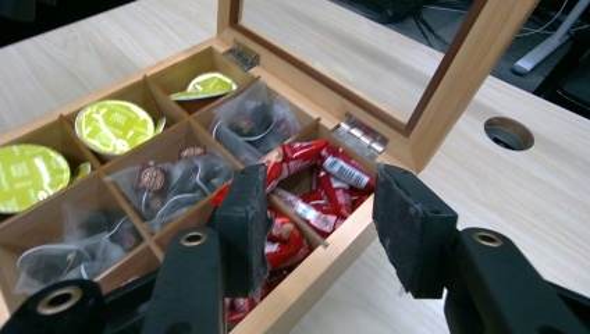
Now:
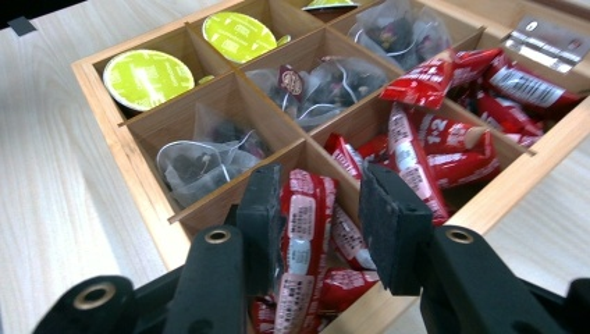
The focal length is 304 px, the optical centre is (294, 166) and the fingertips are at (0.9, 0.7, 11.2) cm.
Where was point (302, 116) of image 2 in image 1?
[162, 209]
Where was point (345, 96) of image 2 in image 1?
[201, 188]
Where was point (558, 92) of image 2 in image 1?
[366, 179]
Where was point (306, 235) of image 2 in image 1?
out of view
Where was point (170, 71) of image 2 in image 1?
[42, 166]
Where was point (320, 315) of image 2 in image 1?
out of view
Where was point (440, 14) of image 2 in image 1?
[289, 103]
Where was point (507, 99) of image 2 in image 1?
[338, 180]
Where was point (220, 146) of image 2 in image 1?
[84, 243]
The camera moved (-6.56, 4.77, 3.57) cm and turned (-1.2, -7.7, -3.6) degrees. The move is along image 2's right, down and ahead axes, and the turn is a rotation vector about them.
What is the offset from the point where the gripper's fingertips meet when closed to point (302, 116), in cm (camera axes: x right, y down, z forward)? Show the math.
In image 1: (162, 209)
Lens distortion: small
Without the rotation = (162, 209) rotated by (1.2, 7.7, 3.6) degrees = (206, 194)
Disparity in x = 206 - 302 = -96 px
Pixels from centre = 206 - 294 = -88 px
Depth = (focal length × move right - pixels from centre × move ahead) / disparity = (304 × (-6.56) - (-88) × 3.57) / (-96) = (-1994.24 - (-314.16)) / (-96) = -1680.08 / (-96) = 17.5 cm
Right of the camera = (x - centre x) × depth / focal length = (302 - 294) × 17.5 / 304 = 0.5 cm
Down from the camera = (y - centre y) × depth / focal length = (116 - 166) × 17.5 / 304 = -2.9 cm
From the fingertips = (right, down, depth) - fingertips = (0.5, -2.9, 17.5) - (0.9, 0.7, 11.2) = (-0.4, -3.6, 6.3) cm
If I closed now, would that point be between the fingertips? no
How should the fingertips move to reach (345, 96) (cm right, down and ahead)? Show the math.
In image 1: (201, 188)
Lens distortion: small
Without the rotation = (201, 188) rotated by (1.2, 7.7, 3.6) degrees = (243, 177)
Disparity in x = 243 - 345 = -102 px
Pixels from centre = 243 - 294 = -51 px
Depth = (focal length × move right - pixels from centre × move ahead) / disparity = (304 × (-6.56) - (-51) × 3.57) / (-102) = (-1994.24 - (-182.07)) / (-102) = -1812.17 / (-102) = 17.8 cm
Right of the camera = (x - centre x) × depth / focal length = (345 - 294) × 17.8 / 304 = 3.0 cm
Down from the camera = (y - centre y) × depth / focal length = (96 - 166) × 17.8 / 304 = -4.1 cm
From the fingertips = (right, down, depth) - fingertips = (3.0, -4.1, 17.8) - (0.9, 0.7, 11.2) = (2.1, -4.8, 6.6) cm
If I closed now, would that point be between the fingertips? no
